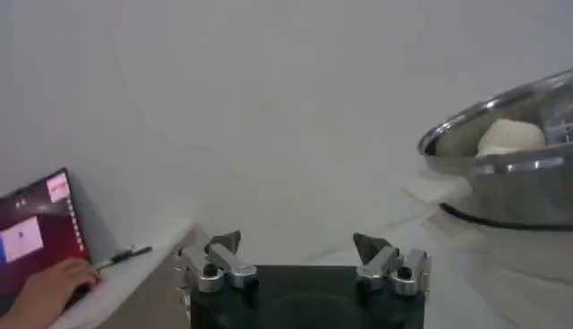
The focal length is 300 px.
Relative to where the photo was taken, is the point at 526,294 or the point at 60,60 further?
the point at 60,60

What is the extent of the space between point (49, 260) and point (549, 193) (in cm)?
91.0

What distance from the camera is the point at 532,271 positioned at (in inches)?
10.74

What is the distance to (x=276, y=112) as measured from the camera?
24.76 inches

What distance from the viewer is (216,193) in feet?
2.24

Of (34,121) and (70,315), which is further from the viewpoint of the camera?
(34,121)

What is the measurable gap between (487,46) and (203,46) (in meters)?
0.56

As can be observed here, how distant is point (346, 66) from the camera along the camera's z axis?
0.60 meters

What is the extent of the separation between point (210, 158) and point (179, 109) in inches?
5.02

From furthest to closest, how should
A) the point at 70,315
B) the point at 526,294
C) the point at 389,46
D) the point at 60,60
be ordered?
the point at 60,60 → the point at 389,46 → the point at 70,315 → the point at 526,294

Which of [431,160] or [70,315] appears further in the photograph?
[70,315]

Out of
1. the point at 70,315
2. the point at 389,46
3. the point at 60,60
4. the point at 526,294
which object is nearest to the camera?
the point at 526,294

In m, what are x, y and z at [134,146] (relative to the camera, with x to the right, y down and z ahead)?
(-0.346, -0.043, 0.679)

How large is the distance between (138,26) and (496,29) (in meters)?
0.72

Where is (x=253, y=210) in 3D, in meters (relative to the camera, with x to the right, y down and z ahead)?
(-0.071, 0.106, 0.684)

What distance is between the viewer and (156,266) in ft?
1.71

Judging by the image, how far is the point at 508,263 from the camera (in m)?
0.29

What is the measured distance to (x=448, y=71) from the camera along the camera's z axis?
58.1 centimetres

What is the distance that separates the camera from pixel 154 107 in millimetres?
655

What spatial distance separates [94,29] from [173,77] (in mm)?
199

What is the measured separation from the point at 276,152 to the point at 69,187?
1.664ft

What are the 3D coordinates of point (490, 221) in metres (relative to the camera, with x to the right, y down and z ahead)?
(0.197, 0.054, 0.280)

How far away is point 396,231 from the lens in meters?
0.65
